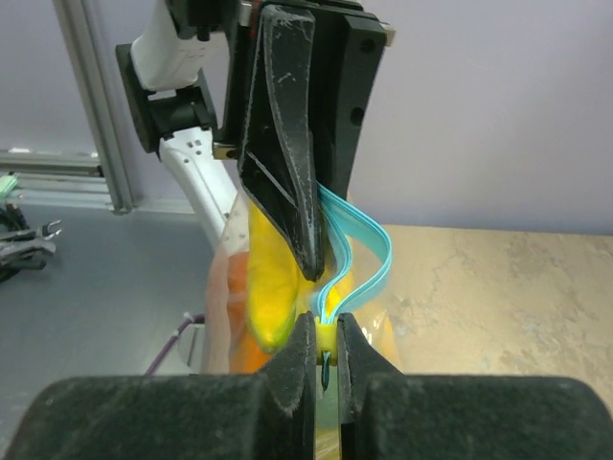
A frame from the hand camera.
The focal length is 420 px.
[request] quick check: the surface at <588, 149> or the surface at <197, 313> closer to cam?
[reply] the surface at <197, 313>
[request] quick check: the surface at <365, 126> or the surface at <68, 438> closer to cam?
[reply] the surface at <68, 438>
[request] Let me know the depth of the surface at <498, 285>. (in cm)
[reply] about 66.8 cm
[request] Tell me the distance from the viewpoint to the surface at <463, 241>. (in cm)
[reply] about 74.1 cm
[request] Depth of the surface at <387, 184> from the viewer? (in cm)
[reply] about 74.3 cm
